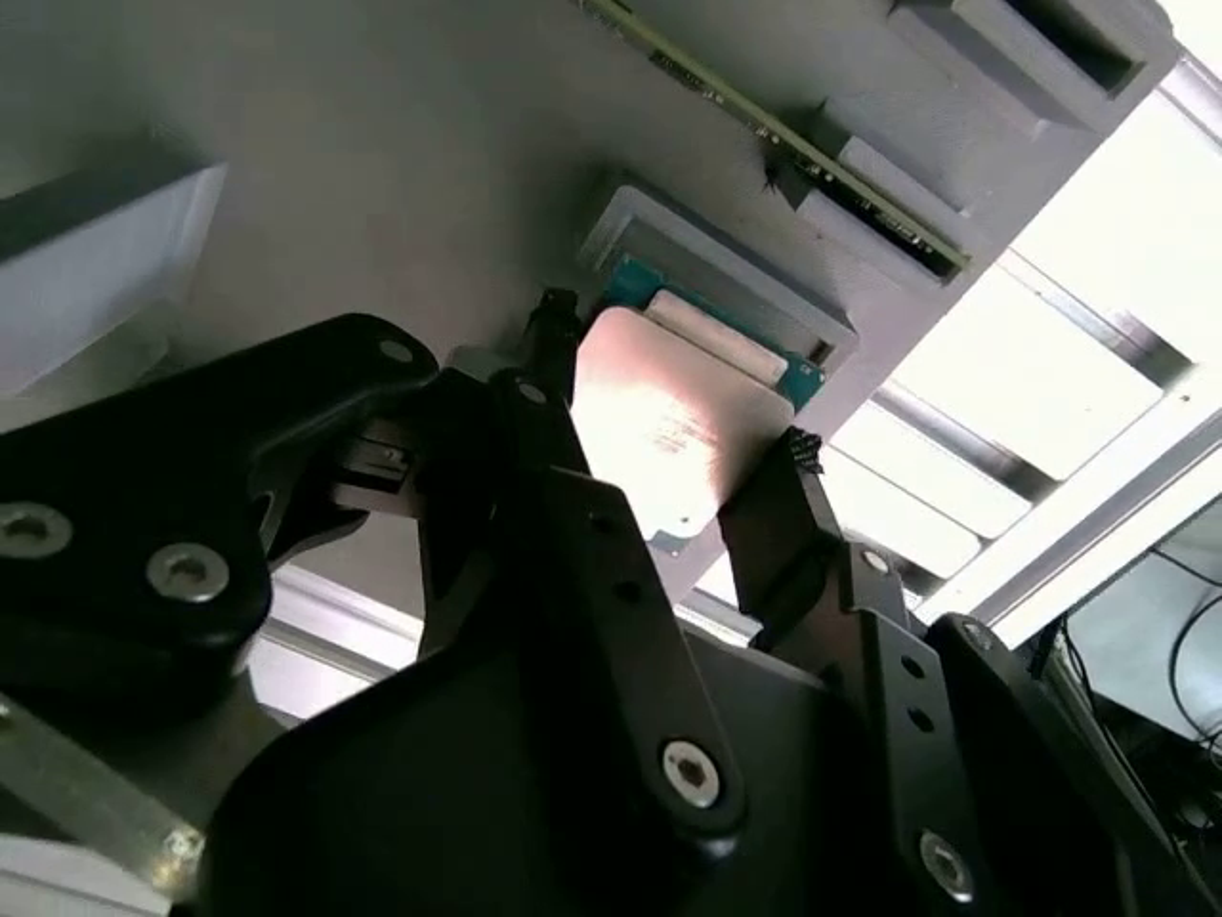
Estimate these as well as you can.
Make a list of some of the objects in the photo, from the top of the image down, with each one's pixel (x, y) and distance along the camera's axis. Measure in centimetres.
1. gray plastic block: [1039, 63]; 11.4 cm
2. gray plastic block: [869, 161]; 12.3 cm
3. gray plastic block: [636, 218]; 14.0 cm
4. green RAM stick: [902, 230]; 12.8 cm

